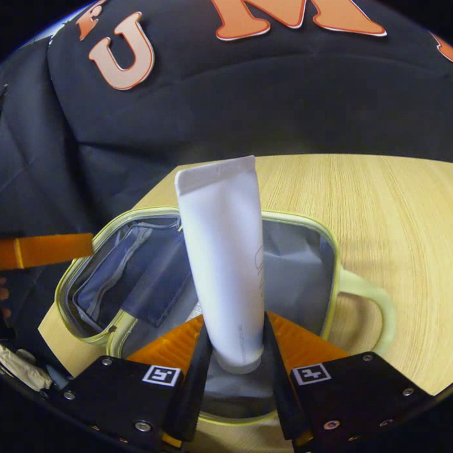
1. Suppose the open suitcase at x=332, y=245 gets bumped rightward in the photo. Does that move it toward the centre?
(A) yes
(B) no
(B) no
2. To reach the open suitcase at x=332, y=245 from the image centre, should the gripper move away from or towards the image's right edge?
(A) towards
(B) away from
(A) towards
